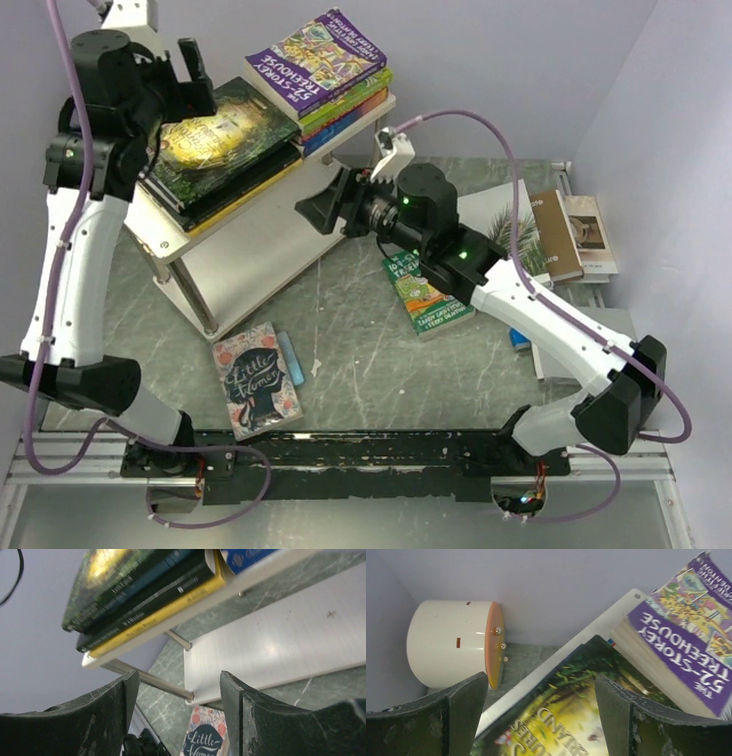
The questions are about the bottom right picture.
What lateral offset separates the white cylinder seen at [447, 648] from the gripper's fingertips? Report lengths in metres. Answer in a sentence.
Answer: The off-center distance of the white cylinder seen at [447, 648] from the gripper centerline is 0.213 m to the left.
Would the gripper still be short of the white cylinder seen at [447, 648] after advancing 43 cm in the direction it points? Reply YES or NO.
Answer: NO
